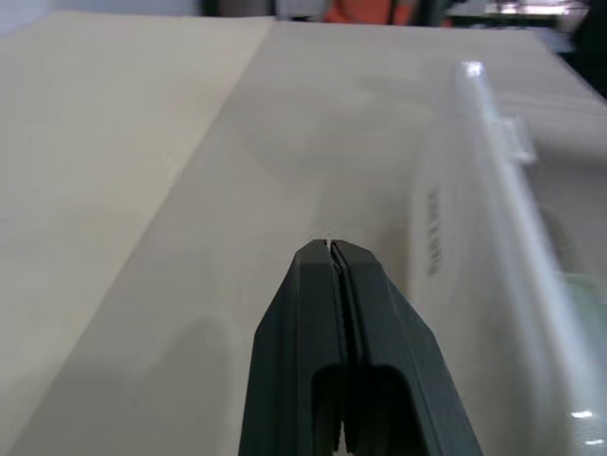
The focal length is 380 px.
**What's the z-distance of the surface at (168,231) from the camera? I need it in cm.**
It's roughly 23.8 centimetres from the lens.

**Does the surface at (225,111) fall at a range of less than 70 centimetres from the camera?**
yes

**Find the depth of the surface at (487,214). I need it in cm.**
It's about 11.5 centimetres away.

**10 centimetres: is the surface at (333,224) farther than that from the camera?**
yes

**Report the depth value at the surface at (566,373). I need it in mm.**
The camera is 73 millimetres from the surface at (566,373).

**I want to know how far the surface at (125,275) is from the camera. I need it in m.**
0.213 metres or so.

